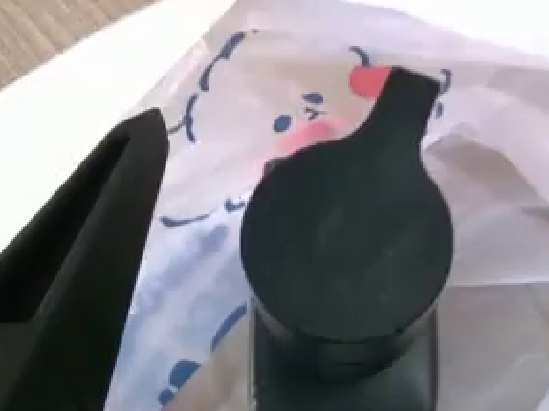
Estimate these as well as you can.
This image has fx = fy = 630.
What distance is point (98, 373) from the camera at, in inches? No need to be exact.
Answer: 4 in, roughly.
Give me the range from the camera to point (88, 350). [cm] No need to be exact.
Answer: Looks like 9 cm.
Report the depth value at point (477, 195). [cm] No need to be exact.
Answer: About 21 cm.
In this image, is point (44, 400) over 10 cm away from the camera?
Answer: nope
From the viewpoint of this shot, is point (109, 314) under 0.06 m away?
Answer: nope
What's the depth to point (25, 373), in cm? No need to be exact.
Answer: Roughly 7 cm from the viewpoint.
